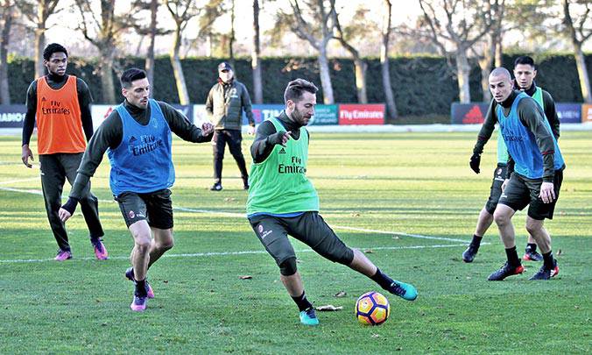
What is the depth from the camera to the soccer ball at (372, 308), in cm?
747.7
